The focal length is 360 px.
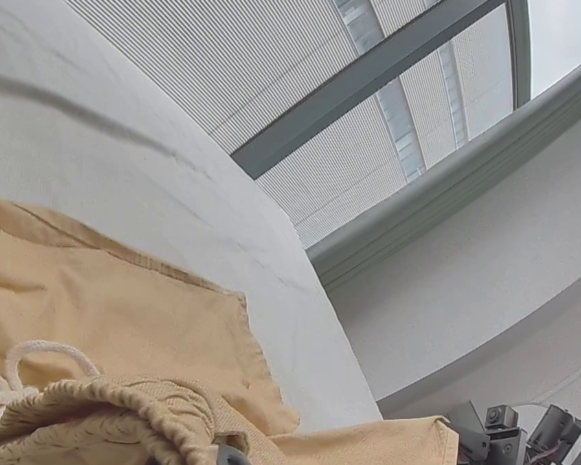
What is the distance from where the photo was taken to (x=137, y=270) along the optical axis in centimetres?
35.8

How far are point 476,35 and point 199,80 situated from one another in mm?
1345

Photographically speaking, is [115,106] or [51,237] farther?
[115,106]

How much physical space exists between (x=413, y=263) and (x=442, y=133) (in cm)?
78.0

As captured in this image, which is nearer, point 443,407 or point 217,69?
point 217,69

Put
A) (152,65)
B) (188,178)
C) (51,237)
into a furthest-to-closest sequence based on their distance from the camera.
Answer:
(152,65) > (188,178) > (51,237)

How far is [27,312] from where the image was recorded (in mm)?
171

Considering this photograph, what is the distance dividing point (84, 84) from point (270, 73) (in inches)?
38.82

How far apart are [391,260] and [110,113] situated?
2.01 meters

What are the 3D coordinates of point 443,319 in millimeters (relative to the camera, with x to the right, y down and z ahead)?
(913, 482, 2052)

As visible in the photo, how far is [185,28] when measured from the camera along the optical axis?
1.10m

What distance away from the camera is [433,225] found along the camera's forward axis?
224.7 centimetres

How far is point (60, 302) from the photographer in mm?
216

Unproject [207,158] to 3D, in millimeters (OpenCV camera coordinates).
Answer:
(-235, -220, 1018)

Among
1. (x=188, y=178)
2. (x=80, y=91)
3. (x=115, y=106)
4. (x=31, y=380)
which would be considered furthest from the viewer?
(x=188, y=178)

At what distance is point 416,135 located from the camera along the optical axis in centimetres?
186.6

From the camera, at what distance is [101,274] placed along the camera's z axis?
0.29 m

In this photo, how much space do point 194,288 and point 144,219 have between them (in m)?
0.12

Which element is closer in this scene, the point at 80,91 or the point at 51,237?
the point at 51,237

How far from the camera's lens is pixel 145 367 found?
0.896 ft

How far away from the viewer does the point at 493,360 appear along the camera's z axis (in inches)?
90.77

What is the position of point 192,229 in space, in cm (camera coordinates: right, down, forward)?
(-16.3, -0.7, 58.6)

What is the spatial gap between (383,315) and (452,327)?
1.347 ft
